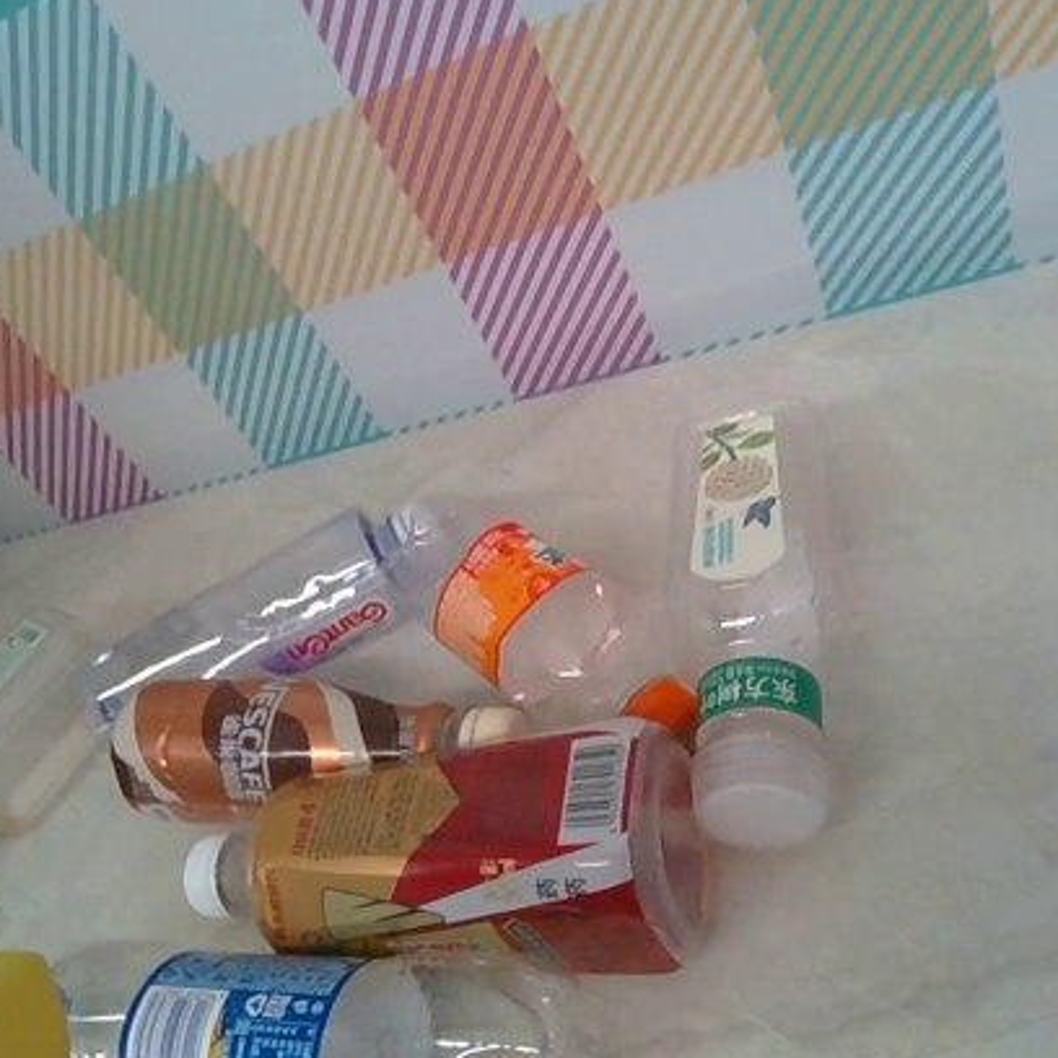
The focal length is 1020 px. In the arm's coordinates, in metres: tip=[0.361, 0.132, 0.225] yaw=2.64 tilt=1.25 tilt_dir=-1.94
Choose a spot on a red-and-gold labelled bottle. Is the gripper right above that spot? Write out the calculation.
Red-and-gold labelled bottle: pixel (488, 859)
Where the gripper would land: below the image
Error right in the image ≈ -0.082 m
Error up in the image ≈ 0.114 m
Image right, in the arm's axes = (cos(yaw), sin(yaw)) = (cos(2.64), sin(2.64)) = (-0.877, 0.481)
Image up, in the arm's axes = (-sin(yaw), cos(yaw)) = (-0.481, -0.877)
Move = error right * image right + error up * image up = -0.082 * (-0.877, 0.481) + 0.114 * (-0.481, -0.877) = (0.017, -0.139) m
New position = tip + move = (0.361, 0.132) + (0.017, -0.139) = (0.378, -0.007) m
Distance to move = sqrt(0.017^2 + (-0.139)^2) = 0.140 m
Lined up (within 0.02 m)? 0.140 >= 0.02, so no
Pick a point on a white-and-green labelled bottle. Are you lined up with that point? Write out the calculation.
White-and-green labelled bottle: pixel (750, 574)
Where the gripper would land: below the image
Error right in the image ≈ 0.007 m
Error up in the image ≈ 0.198 m
Image right, in the arm's axes = (cos(yaw), sin(yaw)) = (cos(2.64), sin(2.64)) = (-0.877, 0.481)
Image up, in the arm's axes = (-sin(yaw), cos(yaw)) = (-0.481, -0.877)
Move = error right * image right + error up * image up = 0.007 * (-0.877, 0.481) + 0.198 * (-0.481, -0.877) = (-0.101, -0.170) m
New position = tip + move = (0.361, 0.132) + (-0.101, -0.170) = (0.260, -0.038) m
Distance to move = sqrt((-0.101)^2 + (-0.170)^2) = 0.198 m
Lined up (within 0.02 m)? 0.198 >= 0.02, so no
